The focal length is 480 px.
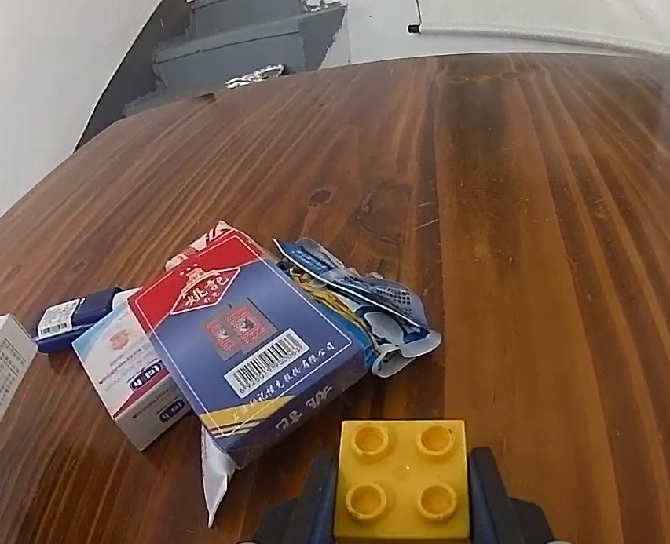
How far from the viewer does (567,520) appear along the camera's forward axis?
12.5 centimetres

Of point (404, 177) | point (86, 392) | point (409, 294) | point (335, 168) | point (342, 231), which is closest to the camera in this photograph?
point (409, 294)

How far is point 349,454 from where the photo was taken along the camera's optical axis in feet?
0.349

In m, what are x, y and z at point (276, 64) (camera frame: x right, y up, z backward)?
(-0.200, 0.658, -1.428)

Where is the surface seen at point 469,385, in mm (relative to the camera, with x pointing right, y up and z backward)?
(52, -44, -180)

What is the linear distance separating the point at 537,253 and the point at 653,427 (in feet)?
0.379

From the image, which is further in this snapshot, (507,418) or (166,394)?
(166,394)

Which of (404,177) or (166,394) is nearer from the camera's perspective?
(166,394)

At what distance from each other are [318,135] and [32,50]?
157.6 cm

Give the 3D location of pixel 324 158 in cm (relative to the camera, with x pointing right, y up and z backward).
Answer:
(-1.0, 9.4, -39.1)

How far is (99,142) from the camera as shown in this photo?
699 mm

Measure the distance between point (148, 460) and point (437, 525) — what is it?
0.466 ft

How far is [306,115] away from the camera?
0.503m

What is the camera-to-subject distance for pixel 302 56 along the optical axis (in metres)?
1.353

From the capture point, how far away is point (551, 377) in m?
0.172

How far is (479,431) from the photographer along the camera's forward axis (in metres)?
0.162

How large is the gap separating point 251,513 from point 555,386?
0.124 metres

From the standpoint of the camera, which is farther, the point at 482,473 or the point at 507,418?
the point at 507,418

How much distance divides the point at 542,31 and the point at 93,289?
115.4cm

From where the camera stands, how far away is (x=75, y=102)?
1584 mm

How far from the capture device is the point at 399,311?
188mm

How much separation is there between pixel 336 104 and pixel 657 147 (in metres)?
0.327

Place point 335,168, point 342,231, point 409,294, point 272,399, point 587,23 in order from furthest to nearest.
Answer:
point 587,23, point 335,168, point 342,231, point 409,294, point 272,399
